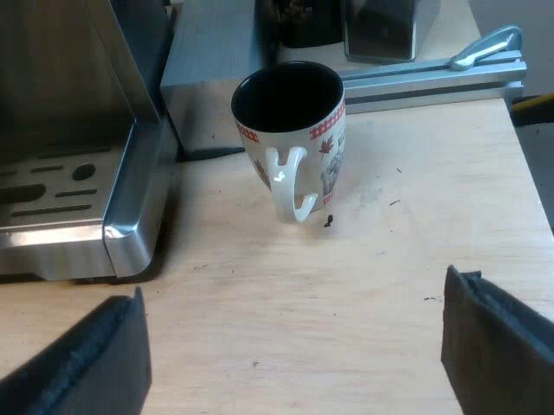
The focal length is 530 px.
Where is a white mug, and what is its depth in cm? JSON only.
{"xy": [292, 135], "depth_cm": 36.2}
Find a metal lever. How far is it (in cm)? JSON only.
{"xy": [485, 47], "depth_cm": 48.9}
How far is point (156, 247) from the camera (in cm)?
44.6
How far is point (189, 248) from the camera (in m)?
0.440
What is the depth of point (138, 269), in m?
0.406
